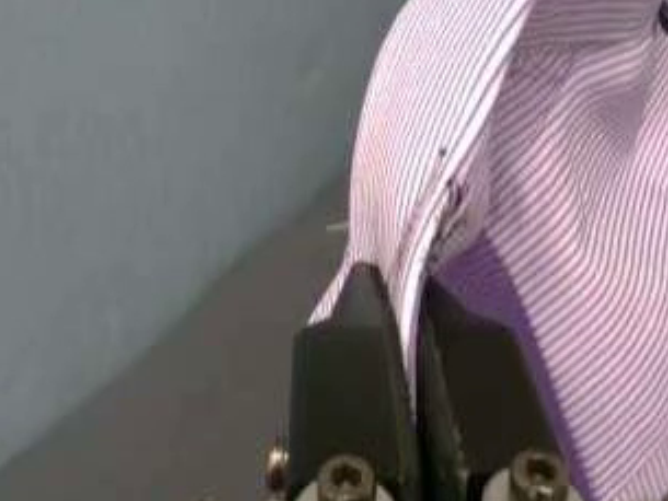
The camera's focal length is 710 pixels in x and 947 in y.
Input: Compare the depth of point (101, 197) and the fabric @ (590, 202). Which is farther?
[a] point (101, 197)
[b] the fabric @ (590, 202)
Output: a
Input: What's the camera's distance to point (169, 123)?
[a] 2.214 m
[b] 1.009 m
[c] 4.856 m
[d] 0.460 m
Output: d
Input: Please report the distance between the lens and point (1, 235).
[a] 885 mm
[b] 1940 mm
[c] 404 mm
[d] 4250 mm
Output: c
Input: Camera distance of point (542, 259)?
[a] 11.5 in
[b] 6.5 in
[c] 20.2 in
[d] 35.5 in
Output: b
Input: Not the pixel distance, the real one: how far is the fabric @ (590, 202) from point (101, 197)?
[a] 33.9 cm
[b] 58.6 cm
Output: a
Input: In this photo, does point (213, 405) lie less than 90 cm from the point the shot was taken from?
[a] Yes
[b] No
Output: a
